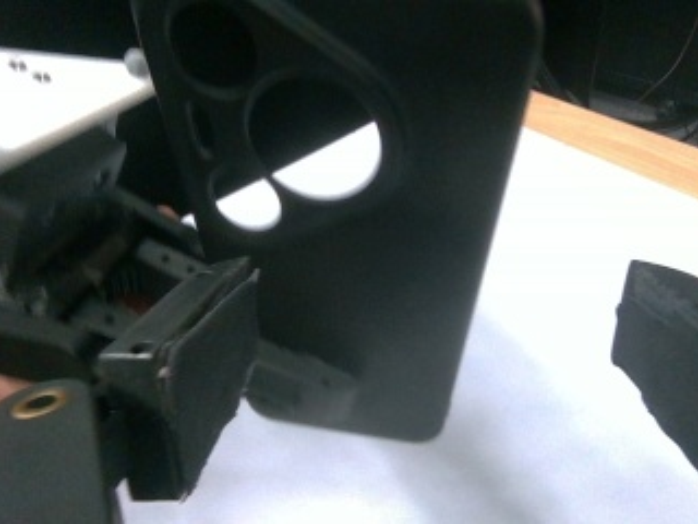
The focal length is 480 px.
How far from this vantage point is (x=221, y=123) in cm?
11.2

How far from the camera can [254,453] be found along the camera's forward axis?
0.30 meters

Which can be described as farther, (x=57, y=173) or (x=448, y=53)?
(x=57, y=173)

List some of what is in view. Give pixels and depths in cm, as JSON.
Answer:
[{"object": "case", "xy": [384, 239], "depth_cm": 12.4}]

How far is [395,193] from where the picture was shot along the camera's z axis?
0.12 meters

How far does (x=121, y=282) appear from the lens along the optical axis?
18.1cm

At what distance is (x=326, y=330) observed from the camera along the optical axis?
15.1 cm

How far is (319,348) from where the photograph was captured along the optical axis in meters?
0.16

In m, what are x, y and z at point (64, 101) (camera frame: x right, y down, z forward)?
(-0.077, -0.044, 0.135)

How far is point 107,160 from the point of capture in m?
0.17

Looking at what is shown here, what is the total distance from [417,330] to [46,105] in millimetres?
120

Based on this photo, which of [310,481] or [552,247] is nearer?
[310,481]

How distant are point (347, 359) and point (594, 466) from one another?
176 mm

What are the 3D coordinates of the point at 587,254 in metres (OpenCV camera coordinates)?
(0.182, -0.006, 0.347)

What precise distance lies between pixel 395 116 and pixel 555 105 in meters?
0.51

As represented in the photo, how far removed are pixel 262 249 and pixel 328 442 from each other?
193mm

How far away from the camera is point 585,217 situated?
0.38 m
